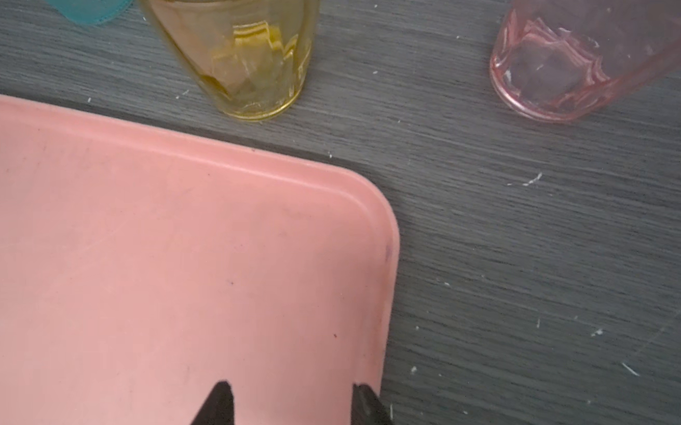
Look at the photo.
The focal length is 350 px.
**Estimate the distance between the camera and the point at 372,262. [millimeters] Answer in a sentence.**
In this image, the depth of the point at 372,262 is roughly 177 mm.

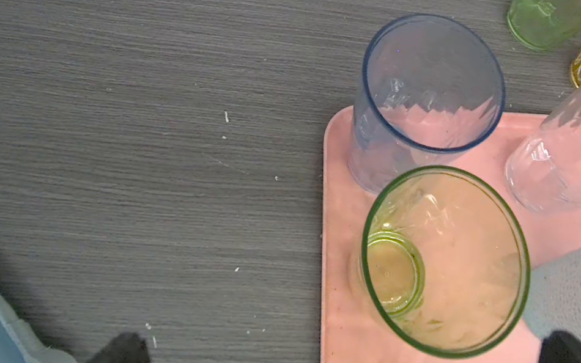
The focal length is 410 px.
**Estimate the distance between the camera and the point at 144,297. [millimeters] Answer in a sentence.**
In this image, the depth of the point at 144,297 is roughly 327 mm.

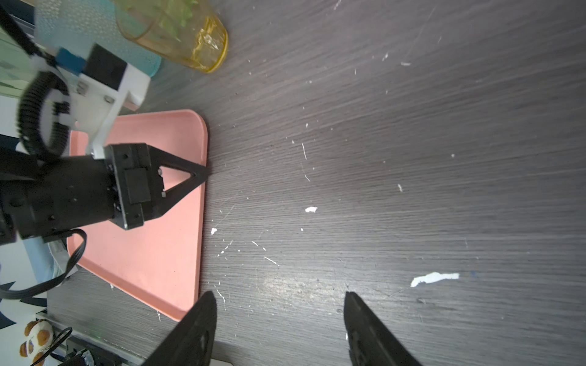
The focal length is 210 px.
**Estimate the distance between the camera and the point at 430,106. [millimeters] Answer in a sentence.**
In this image, the depth of the point at 430,106 is roughly 163 mm.

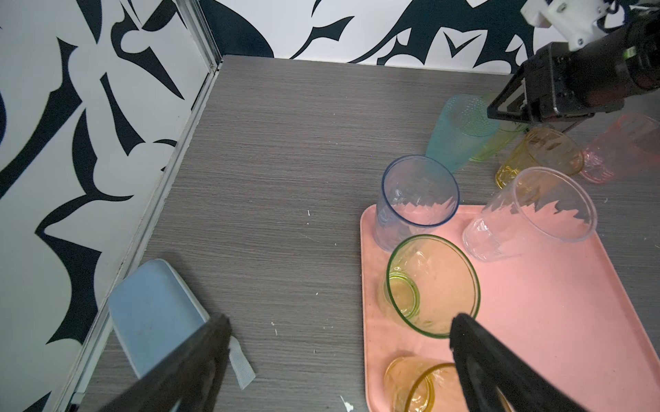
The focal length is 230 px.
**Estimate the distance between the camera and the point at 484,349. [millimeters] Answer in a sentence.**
In this image, the depth of the point at 484,349 is roughly 74 mm.

